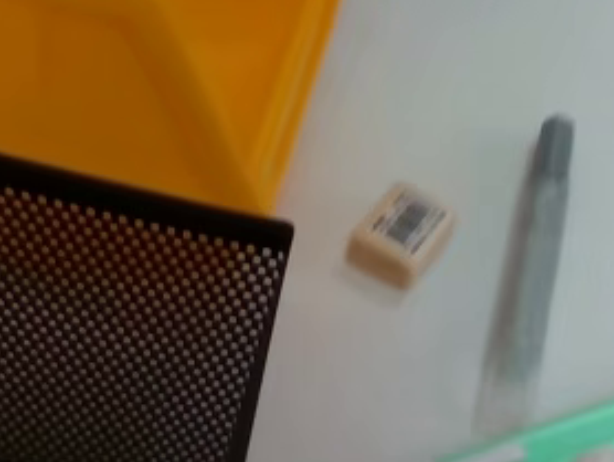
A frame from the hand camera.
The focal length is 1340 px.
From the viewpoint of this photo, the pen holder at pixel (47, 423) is 31.9 cm away.
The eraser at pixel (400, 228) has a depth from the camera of 41.7 cm.
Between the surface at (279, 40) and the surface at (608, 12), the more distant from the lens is the surface at (608, 12).
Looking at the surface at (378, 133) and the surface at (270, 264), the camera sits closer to the surface at (270, 264).
